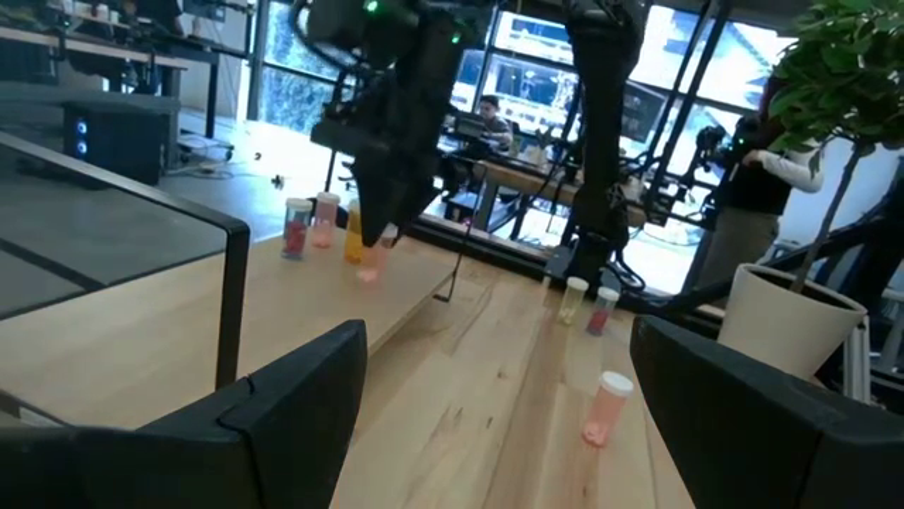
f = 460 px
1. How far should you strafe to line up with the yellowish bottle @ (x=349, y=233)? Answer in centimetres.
13.3 cm left
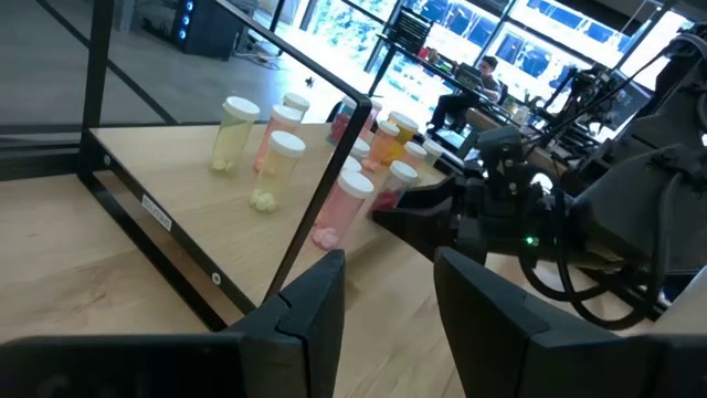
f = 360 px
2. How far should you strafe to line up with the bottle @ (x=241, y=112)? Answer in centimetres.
10.2 cm left
